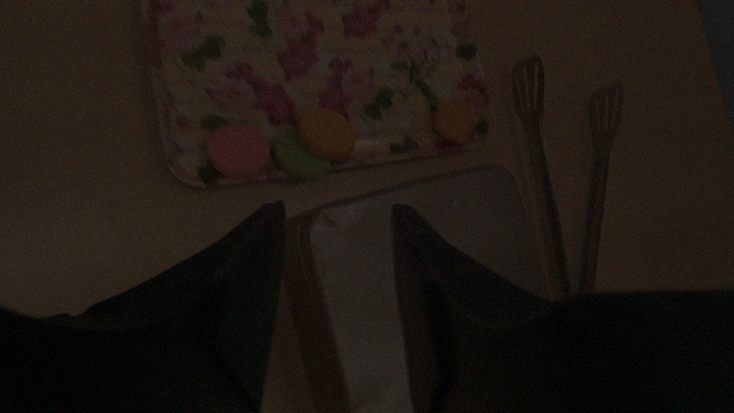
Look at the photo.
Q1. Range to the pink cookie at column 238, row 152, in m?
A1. 0.351 metres

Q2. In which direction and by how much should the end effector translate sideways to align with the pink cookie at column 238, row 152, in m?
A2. left 0.078 metres

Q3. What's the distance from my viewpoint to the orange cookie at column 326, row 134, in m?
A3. 0.373 metres

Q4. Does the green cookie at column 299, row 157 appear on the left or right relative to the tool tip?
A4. left

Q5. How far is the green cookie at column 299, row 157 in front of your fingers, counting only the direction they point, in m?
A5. 0.149 metres

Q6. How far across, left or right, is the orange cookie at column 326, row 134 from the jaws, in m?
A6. left 0.017 metres

